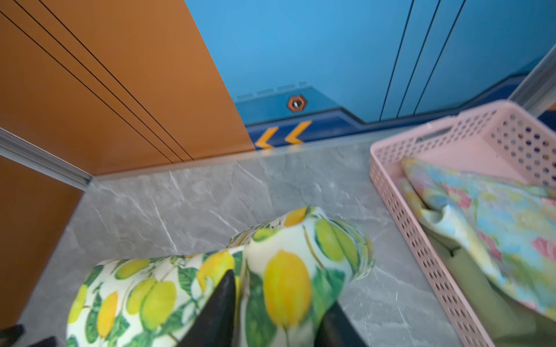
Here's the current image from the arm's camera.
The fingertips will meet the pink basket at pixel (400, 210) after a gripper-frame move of 8.5 inches right, 4.6 inches down and 8.1 inches forward.
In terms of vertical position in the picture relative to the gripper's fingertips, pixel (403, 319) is further down.
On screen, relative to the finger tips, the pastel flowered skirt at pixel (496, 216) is higher.
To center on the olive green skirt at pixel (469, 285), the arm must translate right.
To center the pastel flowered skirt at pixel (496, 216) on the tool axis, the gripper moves 14.1 inches right and 4.5 inches down.
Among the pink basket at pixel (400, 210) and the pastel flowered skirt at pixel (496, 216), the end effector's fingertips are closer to the pink basket.
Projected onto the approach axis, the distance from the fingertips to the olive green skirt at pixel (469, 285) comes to 3.5 inches.
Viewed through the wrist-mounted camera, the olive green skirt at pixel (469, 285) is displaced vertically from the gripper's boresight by 5.1 inches down.
